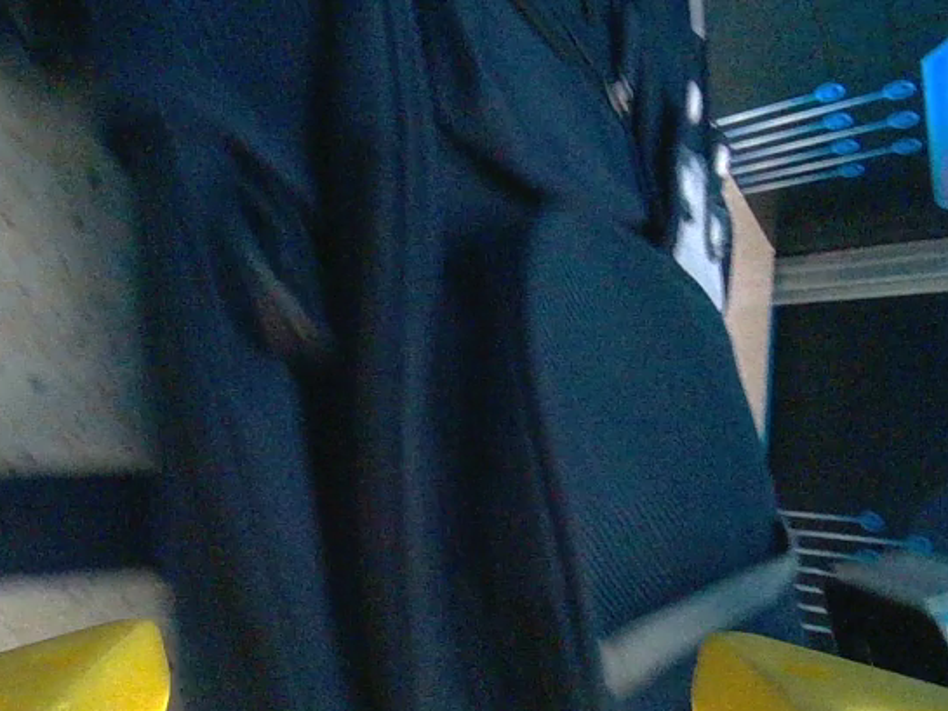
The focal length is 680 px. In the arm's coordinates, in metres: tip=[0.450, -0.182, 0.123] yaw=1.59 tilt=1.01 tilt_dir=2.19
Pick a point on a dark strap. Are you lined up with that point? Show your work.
Dark strap: at (4, 531)
Spot straight below the gripper: (67, 567)
Offset right in the image ≈ -0.014 m
Offset up in the image ≈ 0.010 m
Image right, in the arm's axes = (cos(yaw), sin(yaw)) = (cos(1.59), sin(1.59)) = (-0.019, 1.000)
Image up, in the arm's axes = (-sin(yaw), cos(yaw)) = (-1.000, -0.019)
Move = offset right * image right + offset up * image up = -0.014 * (-0.019, 1.000) + 0.010 * (-1.000, -0.019) = (-0.010, -0.014) m
Goal = tip + move = (0.450, -0.182) + (-0.010, -0.014) = (0.440, -0.196) m
Length of the move = sqrt((-0.010)^2 + (-0.014)^2) = 0.017 m
Lined up (within 0.02 m)? 0.017 < 0.02, so yes
